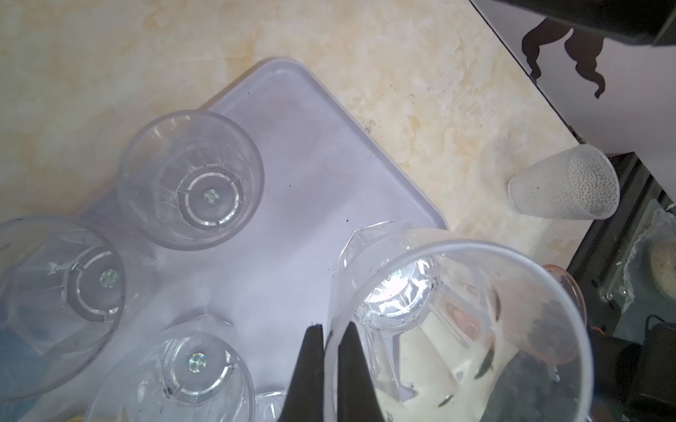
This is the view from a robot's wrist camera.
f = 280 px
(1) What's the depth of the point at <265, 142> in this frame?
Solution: 10.7 inches.
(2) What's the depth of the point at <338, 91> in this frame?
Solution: 12.0 inches.
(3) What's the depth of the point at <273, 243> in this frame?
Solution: 10.4 inches.
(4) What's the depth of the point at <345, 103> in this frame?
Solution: 12.1 inches.
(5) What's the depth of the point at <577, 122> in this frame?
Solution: 18.3 inches.
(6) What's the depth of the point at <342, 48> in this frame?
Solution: 12.3 inches.
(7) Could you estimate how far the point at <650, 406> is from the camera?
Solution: 10.1 inches.
